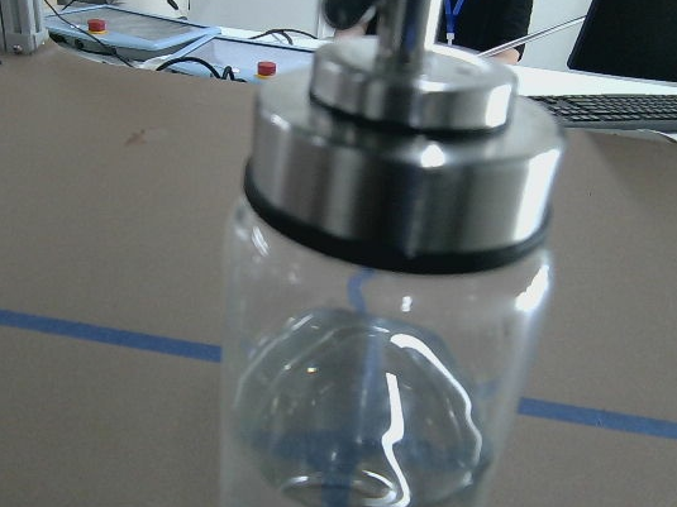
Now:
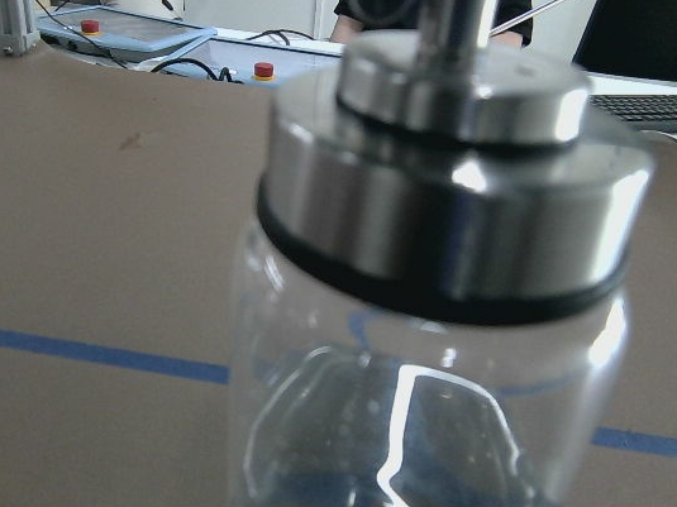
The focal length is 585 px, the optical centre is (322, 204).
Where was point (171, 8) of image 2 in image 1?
[176, 7]
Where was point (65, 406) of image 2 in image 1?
[74, 381]
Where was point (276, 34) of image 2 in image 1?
[279, 33]
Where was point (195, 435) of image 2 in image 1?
[195, 408]
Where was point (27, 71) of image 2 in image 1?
[36, 69]
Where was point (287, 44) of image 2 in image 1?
[290, 44]
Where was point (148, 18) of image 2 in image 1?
[153, 17]
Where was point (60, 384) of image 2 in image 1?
[69, 362]
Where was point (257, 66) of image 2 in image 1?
[260, 65]
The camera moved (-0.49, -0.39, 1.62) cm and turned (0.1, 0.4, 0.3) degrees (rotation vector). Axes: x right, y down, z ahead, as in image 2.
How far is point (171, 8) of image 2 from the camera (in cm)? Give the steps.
In image 1: (176, 7)
Lens distortion: small
Without the rotation = (176, 7) rotated by (-0.1, -0.4, -0.3) degrees = (171, 9)
Shift in y = 9 - 8 = 1 px, too small to triangulate
Estimated depth ~ 142.7 cm
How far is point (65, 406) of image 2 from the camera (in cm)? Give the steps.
In image 1: (74, 381)
Lens distortion: small
Without the rotation = (74, 381) rotated by (-0.1, -0.4, -0.3) degrees = (70, 384)
Shift in y = 384 - 406 = -22 px
Pixels from centre = 384 - 204 = 180 px
Depth = (focal length * move down - pixels from centre * move ahead) / shift = (585 * (-0.39) - 180 * 1.62) / (-22) = (-228.15 - 291.6) / (-22) = -519.75 / (-22) = 23.6 cm
